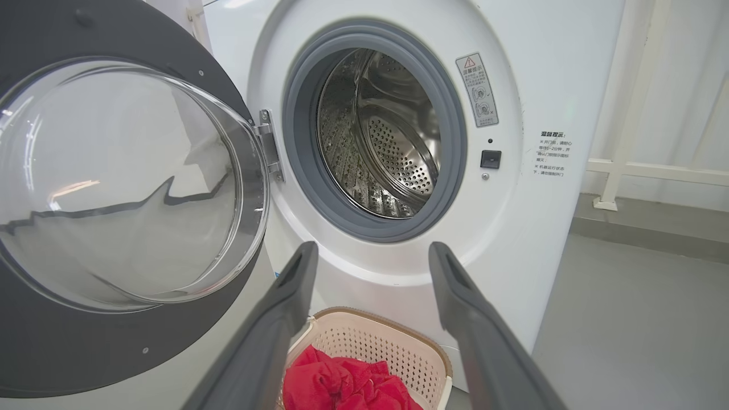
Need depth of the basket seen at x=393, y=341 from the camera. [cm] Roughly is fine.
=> approx. 53 cm
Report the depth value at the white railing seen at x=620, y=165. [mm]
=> approx. 875 mm
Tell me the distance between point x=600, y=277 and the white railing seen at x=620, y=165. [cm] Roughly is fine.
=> approx. 39 cm
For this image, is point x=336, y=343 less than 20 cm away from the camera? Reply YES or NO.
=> NO
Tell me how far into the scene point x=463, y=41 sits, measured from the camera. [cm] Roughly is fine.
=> approx. 30 cm
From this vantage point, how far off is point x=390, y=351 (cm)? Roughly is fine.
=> approx. 54 cm
